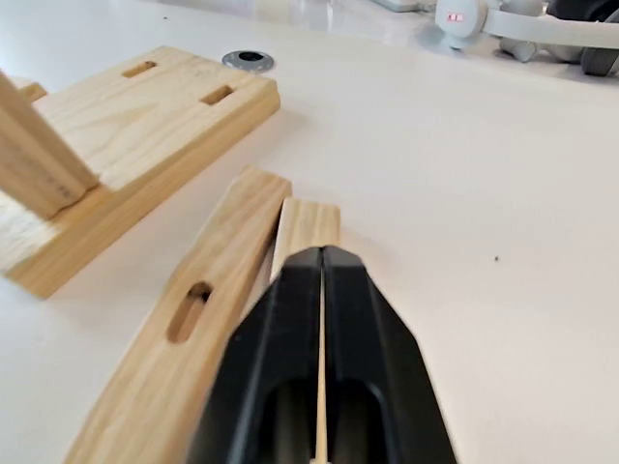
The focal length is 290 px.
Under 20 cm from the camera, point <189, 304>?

Yes.

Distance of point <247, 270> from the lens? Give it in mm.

146 mm.

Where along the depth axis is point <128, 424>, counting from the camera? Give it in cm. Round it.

11 cm.

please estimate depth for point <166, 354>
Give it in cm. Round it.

12 cm.

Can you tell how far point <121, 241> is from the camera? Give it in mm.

175 mm.

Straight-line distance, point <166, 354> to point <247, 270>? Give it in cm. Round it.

5 cm.

